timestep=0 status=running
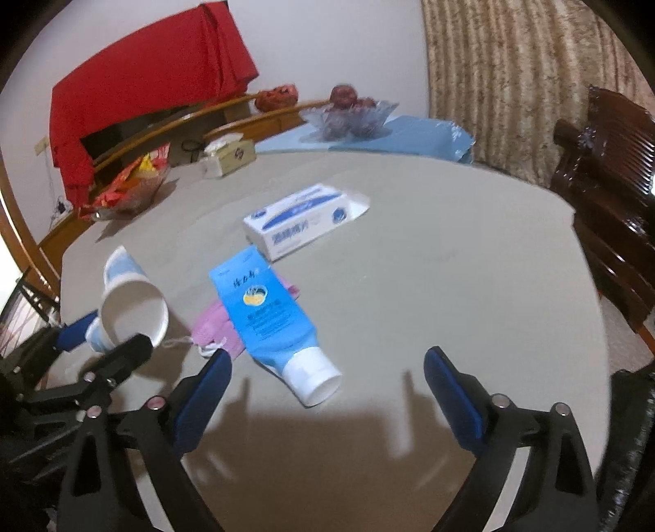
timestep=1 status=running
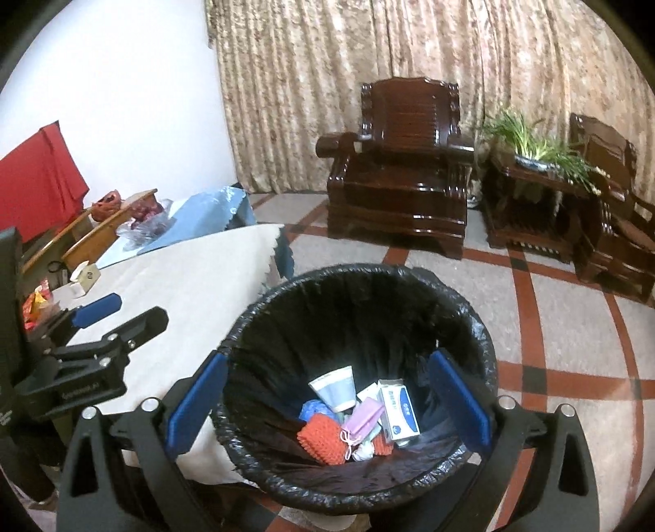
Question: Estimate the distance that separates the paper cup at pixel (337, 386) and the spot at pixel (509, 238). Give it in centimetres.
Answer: About 135.5 centimeters.

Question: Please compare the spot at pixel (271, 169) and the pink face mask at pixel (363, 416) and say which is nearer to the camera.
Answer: the pink face mask at pixel (363, 416)

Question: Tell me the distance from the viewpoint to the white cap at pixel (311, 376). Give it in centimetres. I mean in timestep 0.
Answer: Maybe 12.1 centimeters.

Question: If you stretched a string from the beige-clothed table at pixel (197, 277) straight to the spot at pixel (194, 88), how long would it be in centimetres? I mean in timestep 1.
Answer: Estimated: 241.3 centimeters.

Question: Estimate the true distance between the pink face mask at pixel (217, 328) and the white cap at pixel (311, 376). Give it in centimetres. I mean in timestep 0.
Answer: My estimate is 8.5 centimeters.

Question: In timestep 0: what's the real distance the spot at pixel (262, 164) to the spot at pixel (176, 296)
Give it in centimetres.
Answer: About 39.2 centimeters apart.

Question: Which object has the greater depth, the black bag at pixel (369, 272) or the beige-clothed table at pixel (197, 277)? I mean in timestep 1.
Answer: I think the beige-clothed table.

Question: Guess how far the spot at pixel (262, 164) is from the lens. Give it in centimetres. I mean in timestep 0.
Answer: 50.5 centimeters.

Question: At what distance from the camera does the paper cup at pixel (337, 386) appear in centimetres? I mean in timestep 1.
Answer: The camera is 42.5 centimeters from the paper cup at pixel (337, 386).

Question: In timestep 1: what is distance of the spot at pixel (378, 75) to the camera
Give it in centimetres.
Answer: The depth is 138.7 centimeters.

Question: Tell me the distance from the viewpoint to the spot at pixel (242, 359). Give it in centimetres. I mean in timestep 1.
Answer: Its depth is about 31.6 centimeters.

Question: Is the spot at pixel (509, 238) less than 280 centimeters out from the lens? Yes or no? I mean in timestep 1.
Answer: Yes.

